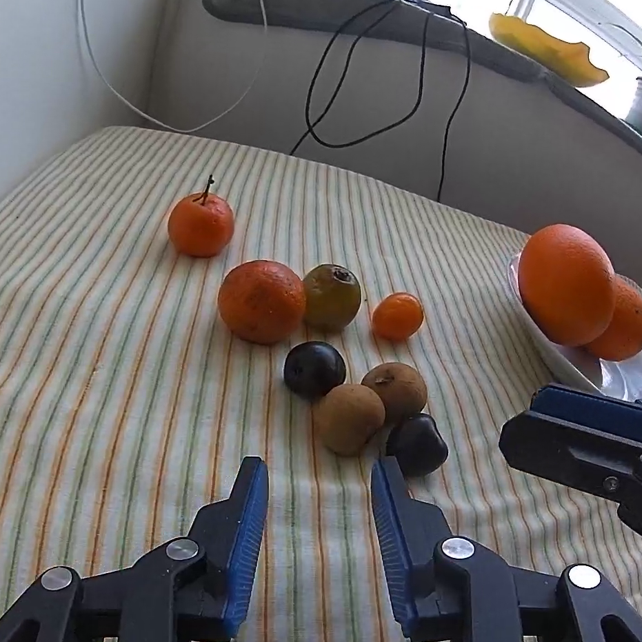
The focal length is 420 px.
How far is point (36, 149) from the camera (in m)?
0.24
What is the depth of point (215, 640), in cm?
6.4
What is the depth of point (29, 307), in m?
0.16
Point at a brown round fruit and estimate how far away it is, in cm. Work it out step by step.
Position in the image: (334, 295)
Edges: (332, 265), (332, 331)
Size in the image = 331 − 265 = 66 px
True size ≈ 3.3 cm
Depth = focal length × true size / size in the image = 420 × 3.3 / 66 = 21.0 cm
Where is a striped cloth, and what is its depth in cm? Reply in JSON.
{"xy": [54, 400], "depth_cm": 13.9}
